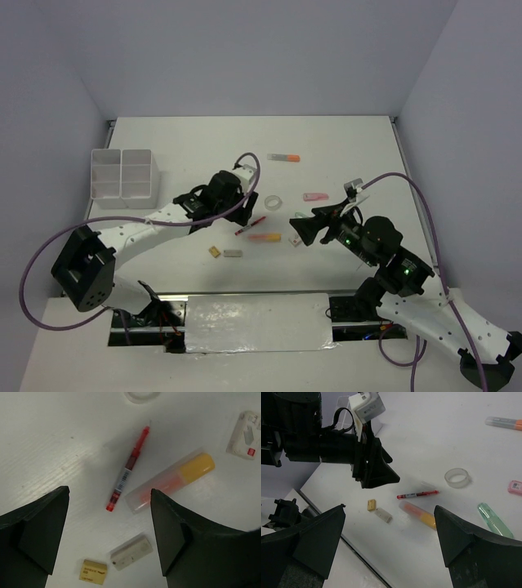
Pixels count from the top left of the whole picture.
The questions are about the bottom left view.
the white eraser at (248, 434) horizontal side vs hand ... Right
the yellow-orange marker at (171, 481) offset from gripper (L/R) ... 2.9 inches to the right
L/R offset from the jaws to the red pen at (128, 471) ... 0.8 inches to the right
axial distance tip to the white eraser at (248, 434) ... 4.0 inches
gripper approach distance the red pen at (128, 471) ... 2.8 inches
